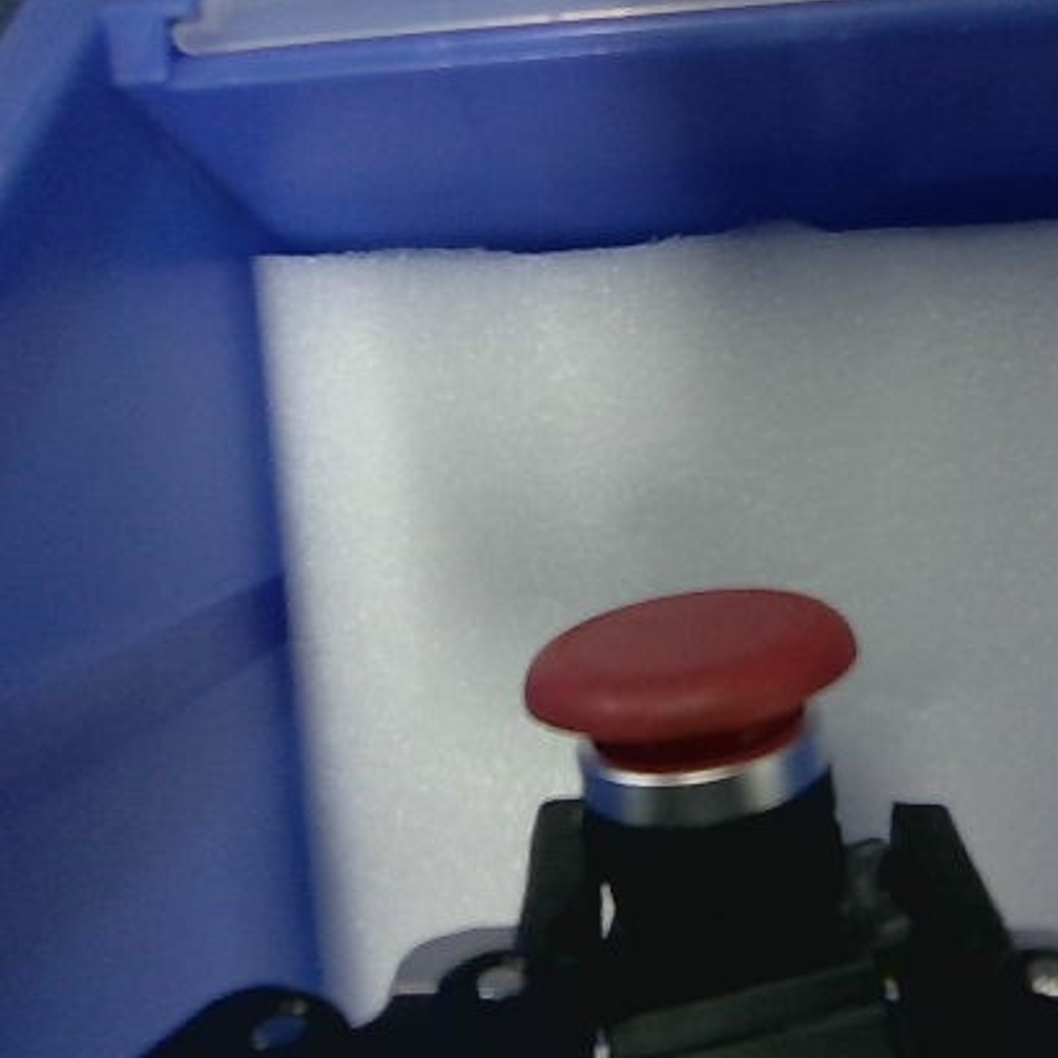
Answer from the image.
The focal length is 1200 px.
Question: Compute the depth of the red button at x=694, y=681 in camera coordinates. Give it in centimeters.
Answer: It's roughly 14.0 cm from the lens.

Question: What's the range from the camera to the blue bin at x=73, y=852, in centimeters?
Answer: I'd estimate 14.1 cm.

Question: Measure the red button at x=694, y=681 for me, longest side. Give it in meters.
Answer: Approximately 0.041 m.

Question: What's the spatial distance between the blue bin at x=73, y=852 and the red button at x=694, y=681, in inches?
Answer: approx 3.0 in

